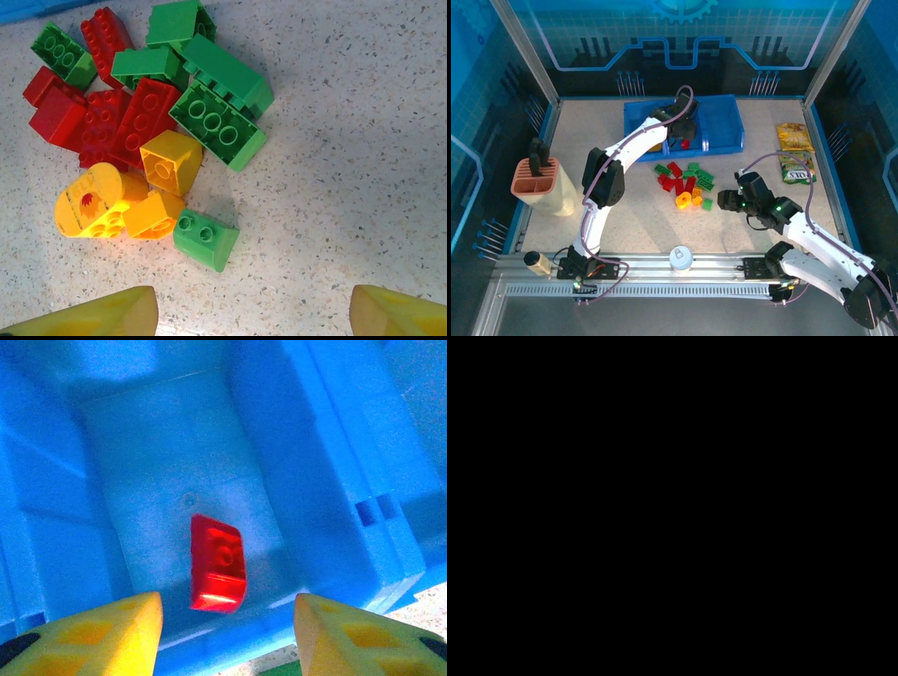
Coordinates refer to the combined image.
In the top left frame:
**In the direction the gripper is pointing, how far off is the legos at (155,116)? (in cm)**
15.3

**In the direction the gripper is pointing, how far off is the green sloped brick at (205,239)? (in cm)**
8.1

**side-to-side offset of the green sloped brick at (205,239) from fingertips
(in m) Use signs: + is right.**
-0.028

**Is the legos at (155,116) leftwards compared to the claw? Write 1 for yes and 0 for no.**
1

